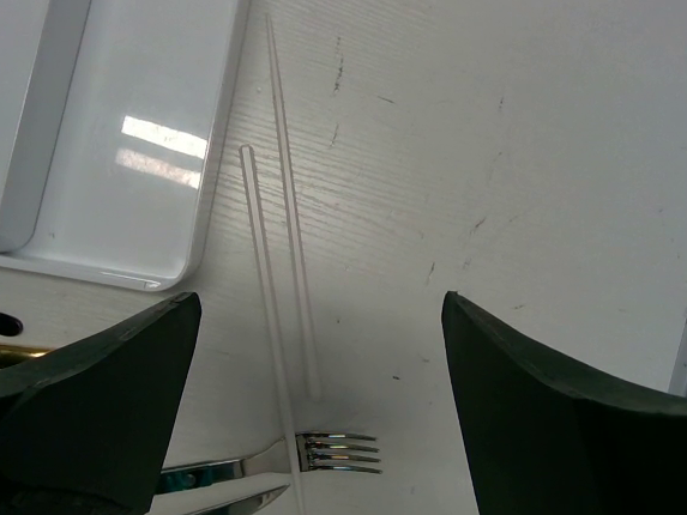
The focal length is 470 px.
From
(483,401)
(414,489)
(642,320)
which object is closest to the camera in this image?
(483,401)

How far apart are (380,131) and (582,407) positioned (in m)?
0.244

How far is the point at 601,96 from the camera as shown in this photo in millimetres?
310

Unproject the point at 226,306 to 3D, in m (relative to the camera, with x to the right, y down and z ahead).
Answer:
(-0.070, 0.029, 0.278)

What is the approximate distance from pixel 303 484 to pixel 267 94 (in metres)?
0.238

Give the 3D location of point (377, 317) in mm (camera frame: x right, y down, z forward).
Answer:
(21, 37, 292)

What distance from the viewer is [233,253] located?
278 mm

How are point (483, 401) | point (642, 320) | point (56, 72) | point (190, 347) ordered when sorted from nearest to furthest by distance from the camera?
point (483, 401) < point (190, 347) < point (56, 72) < point (642, 320)

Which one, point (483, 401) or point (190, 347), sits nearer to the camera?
point (483, 401)

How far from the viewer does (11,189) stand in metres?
0.242

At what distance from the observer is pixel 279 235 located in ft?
0.925

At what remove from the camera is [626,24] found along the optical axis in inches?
12.25

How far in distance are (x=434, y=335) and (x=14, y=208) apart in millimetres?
251

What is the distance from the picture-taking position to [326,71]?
283 millimetres

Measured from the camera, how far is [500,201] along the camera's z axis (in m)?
0.302

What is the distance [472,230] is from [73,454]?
0.852 ft

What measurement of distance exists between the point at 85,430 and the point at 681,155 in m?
0.379

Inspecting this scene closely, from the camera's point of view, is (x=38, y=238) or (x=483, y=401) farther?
(x=38, y=238)

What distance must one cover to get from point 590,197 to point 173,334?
0.286 m

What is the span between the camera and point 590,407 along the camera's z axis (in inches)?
2.57

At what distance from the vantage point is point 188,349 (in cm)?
14.2

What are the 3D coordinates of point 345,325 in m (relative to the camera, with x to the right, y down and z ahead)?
(0.001, 0.042, 0.289)
